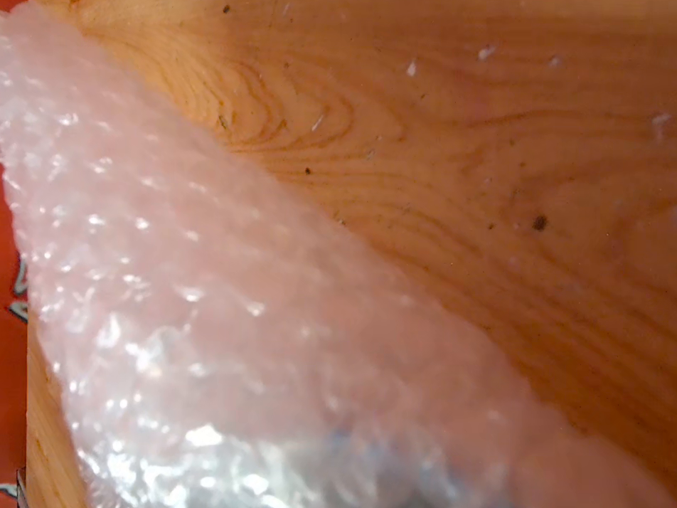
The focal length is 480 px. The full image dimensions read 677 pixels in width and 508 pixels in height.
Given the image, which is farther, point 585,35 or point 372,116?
point 372,116

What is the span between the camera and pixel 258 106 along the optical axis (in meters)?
0.17

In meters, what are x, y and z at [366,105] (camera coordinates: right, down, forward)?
(0.007, -0.037, 0.133)

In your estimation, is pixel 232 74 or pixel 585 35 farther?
pixel 232 74

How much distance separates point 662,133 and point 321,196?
0.08 meters

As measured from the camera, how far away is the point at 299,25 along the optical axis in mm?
149

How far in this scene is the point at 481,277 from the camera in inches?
4.38

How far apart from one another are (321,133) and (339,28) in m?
0.03

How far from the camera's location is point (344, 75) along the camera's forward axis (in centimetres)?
13.7

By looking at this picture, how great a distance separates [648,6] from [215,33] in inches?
5.53

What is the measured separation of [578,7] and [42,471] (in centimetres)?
50.2

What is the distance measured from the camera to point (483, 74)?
0.361 feet

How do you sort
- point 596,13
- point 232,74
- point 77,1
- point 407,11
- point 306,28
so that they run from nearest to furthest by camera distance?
point 596,13, point 407,11, point 306,28, point 232,74, point 77,1

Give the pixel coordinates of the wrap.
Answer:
(212, 323)

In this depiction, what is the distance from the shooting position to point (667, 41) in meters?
0.09

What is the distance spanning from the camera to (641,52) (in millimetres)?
91

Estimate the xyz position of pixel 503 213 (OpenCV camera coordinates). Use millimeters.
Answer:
(34, -8, 107)

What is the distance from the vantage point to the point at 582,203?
0.10 m
